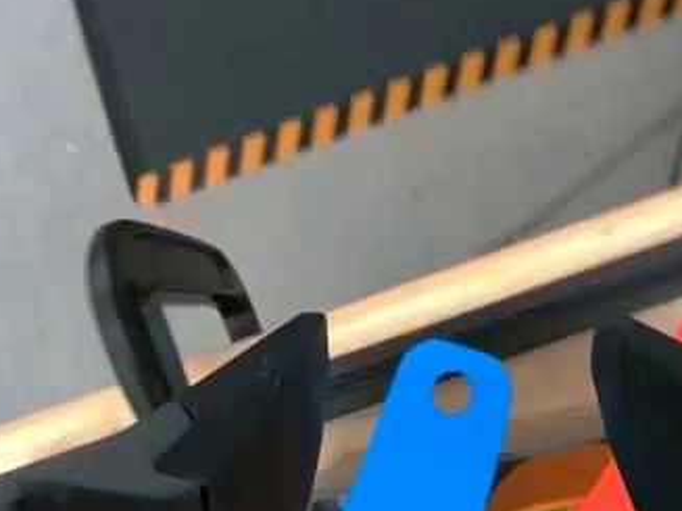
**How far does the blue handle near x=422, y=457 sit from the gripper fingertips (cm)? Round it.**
About 7 cm.

